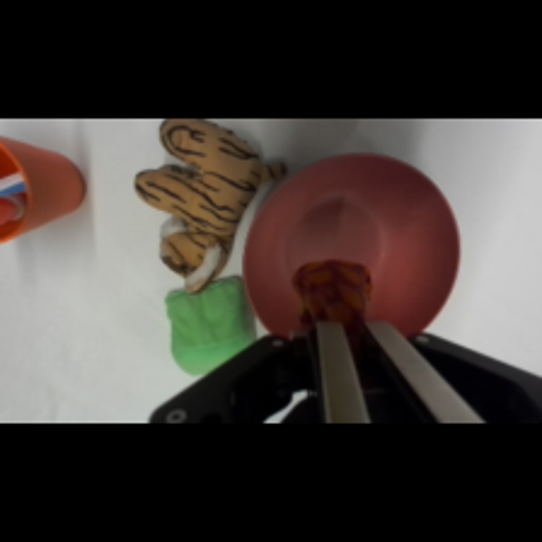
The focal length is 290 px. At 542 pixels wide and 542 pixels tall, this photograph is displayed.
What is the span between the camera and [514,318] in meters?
0.32

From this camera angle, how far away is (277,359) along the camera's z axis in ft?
0.35

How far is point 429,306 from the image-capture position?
259 mm

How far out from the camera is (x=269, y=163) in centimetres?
24.2

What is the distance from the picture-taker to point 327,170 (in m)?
0.23

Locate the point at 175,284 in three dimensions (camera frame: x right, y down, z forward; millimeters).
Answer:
(-100, 10, 302)

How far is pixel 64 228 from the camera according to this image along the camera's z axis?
0.28m

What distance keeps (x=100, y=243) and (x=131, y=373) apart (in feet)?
0.50

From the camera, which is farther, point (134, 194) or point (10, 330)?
point (10, 330)

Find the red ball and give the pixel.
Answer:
(332, 289)

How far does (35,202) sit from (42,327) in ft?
0.57

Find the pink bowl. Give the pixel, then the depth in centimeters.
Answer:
(400, 206), 25.4 centimeters

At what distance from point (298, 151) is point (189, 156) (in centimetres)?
10.8

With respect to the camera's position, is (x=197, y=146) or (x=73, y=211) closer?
(x=197, y=146)

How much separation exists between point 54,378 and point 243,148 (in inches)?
13.10

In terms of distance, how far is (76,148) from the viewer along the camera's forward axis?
10.35 inches

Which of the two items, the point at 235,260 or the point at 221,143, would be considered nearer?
the point at 221,143

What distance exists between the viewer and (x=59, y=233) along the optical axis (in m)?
0.28

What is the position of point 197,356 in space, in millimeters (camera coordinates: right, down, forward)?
(-70, 77, 272)
